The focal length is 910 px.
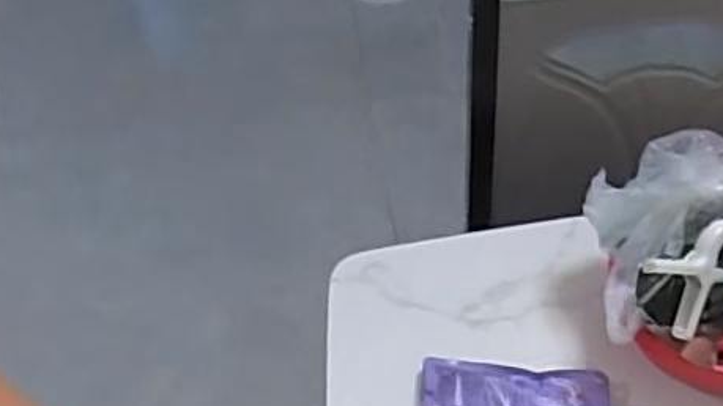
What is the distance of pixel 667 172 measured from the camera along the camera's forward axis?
2.221ft

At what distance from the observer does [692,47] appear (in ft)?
2.82

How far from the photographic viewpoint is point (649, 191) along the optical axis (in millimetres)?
685

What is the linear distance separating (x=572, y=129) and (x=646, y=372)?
12.68 inches

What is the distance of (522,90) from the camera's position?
929 mm

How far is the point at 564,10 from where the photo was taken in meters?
0.84

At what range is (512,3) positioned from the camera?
83.2 cm

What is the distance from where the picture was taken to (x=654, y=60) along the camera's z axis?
87.1 cm

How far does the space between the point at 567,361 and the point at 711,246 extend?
0.513 ft

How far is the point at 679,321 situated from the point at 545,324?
0.15 meters

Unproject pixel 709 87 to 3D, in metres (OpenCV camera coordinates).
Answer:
(0.355, -0.117, 0.885)

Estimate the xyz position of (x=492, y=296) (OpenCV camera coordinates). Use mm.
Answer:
(113, 80, 758)

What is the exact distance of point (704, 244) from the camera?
24.87 inches

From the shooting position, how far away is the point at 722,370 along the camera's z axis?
62.5cm

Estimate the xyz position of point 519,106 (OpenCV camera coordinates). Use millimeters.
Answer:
(171, -103, 952)
